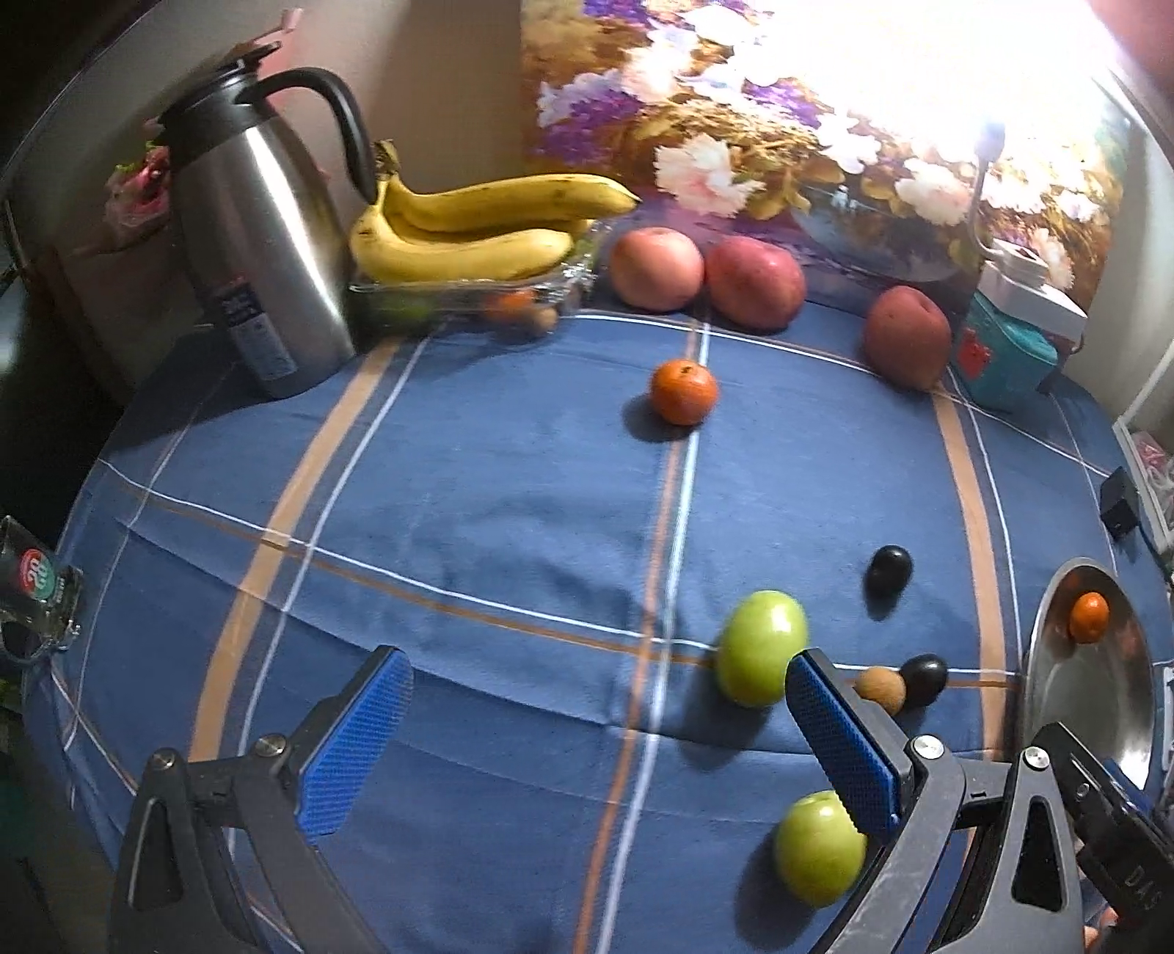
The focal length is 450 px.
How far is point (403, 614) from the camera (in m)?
0.20
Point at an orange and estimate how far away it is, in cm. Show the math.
Pixel: (683, 391)
Edges: (650, 377), (713, 408)
Apparent size = √((713 − 650)² + (408 − 377)²) = 70 px
Actual size ≈ 4.0 cm
Distance = focal length × actual size / apparent size = 450 × 4.0 / 70 = 25.7 cm
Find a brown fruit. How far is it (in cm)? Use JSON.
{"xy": [879, 688], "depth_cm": 16.3}
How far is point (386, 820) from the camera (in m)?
0.15
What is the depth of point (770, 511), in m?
0.23
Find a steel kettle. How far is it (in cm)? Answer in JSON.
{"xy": [257, 250], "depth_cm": 19.4}
